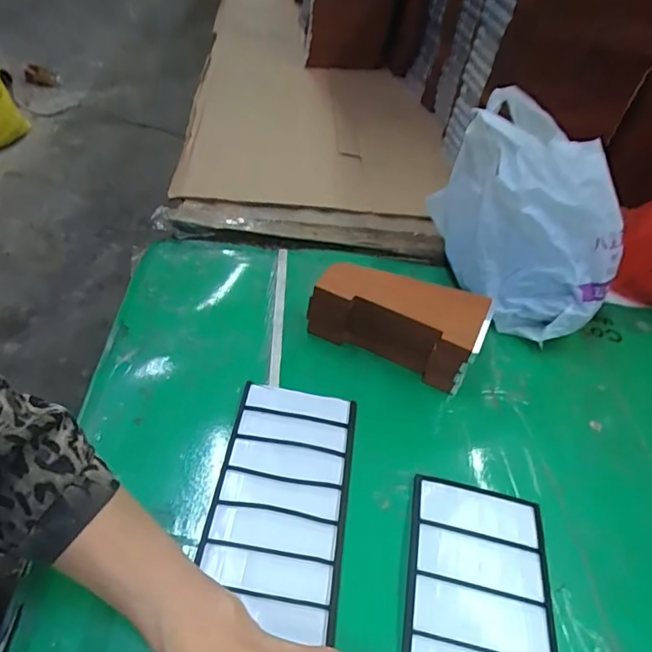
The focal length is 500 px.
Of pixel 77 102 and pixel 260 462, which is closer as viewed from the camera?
pixel 260 462

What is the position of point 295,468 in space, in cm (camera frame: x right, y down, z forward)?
(-2.4, 11.1, 38.5)

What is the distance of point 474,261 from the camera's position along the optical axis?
53.5 centimetres

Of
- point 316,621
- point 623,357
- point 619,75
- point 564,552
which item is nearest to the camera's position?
point 316,621

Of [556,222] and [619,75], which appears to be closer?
[556,222]

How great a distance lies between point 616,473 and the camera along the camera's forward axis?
430mm

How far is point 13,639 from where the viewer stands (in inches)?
11.24

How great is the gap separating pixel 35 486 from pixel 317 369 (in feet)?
0.946

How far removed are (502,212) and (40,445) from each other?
42.6 centimetres

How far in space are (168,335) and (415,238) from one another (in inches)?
12.92

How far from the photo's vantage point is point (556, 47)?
2.150 ft

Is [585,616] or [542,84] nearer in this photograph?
[585,616]

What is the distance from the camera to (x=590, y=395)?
0.491 metres

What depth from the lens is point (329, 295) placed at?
17.76 inches

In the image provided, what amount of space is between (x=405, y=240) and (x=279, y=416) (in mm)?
311

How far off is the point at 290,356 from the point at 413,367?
0.440 feet

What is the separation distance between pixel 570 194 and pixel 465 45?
1.584 feet

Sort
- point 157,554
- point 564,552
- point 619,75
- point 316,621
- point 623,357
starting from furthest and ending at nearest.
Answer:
point 619,75
point 623,357
point 564,552
point 316,621
point 157,554

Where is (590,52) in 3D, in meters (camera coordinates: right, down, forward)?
(0.342, -0.354, 0.671)

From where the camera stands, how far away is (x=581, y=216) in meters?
0.478

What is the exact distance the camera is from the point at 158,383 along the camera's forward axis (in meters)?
0.433

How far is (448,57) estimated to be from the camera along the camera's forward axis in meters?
0.863

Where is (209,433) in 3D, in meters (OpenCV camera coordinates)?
(-0.095, 0.088, 0.400)
